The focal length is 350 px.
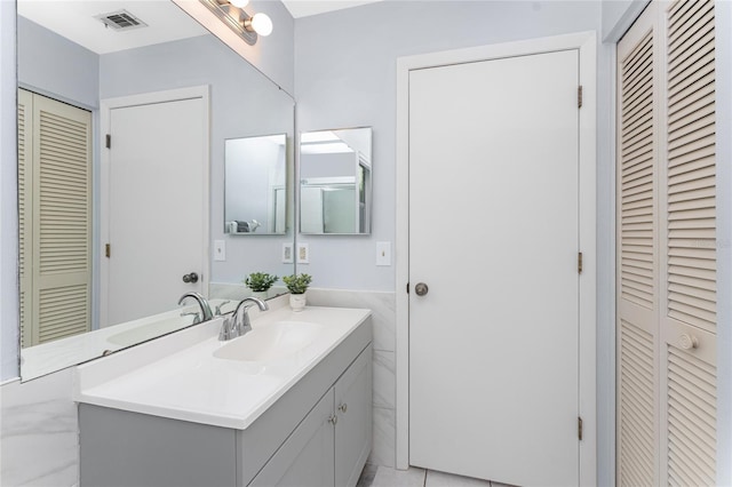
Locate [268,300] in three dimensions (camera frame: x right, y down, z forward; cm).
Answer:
(-49, 29, 177)

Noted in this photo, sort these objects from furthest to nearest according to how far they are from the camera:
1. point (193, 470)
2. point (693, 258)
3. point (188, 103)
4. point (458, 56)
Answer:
point (458, 56)
point (188, 103)
point (693, 258)
point (193, 470)

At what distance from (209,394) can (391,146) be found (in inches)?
55.5

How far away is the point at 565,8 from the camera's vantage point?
5.30ft

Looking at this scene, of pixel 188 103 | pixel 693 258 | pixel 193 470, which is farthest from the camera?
pixel 188 103

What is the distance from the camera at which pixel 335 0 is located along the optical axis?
1856 mm

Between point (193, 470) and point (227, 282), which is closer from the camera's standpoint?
point (193, 470)

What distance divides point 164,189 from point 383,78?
123 cm

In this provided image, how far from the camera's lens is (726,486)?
0.84m

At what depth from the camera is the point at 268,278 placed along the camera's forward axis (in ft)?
5.85

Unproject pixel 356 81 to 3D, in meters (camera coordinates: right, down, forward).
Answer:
(-0.05, -0.87, 1.90)

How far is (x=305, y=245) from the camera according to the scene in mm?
2020

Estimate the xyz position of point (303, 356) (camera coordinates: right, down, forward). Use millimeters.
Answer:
(-204, 370, 1152)

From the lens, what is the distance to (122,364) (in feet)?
3.25

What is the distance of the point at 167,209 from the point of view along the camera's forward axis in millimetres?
1195

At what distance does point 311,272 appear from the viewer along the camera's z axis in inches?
79.3

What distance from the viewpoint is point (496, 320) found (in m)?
1.70

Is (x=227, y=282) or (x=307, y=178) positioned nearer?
(x=227, y=282)

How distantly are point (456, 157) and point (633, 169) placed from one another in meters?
0.71

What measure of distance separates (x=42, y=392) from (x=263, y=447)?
0.52m

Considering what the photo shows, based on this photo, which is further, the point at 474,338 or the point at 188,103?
the point at 474,338

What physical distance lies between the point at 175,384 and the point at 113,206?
0.53 metres

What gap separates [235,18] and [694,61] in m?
1.66
